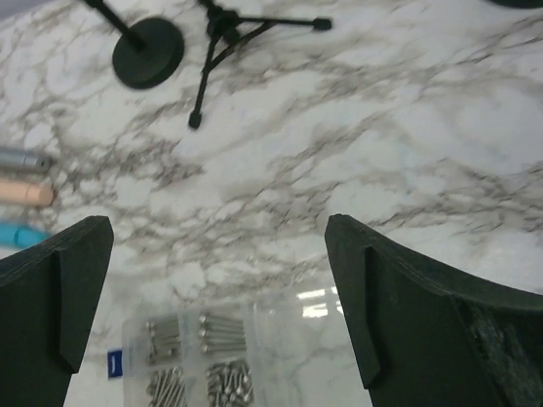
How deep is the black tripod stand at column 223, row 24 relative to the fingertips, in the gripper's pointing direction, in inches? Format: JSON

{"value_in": 12.2}

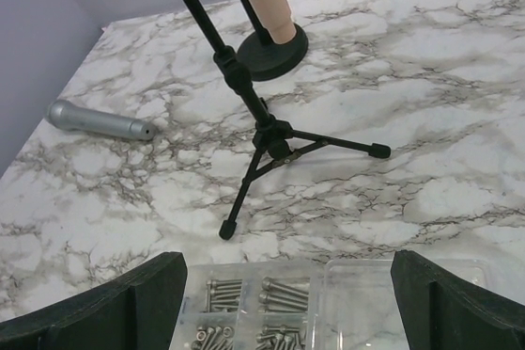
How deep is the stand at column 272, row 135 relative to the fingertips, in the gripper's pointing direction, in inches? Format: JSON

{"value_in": 8.6}

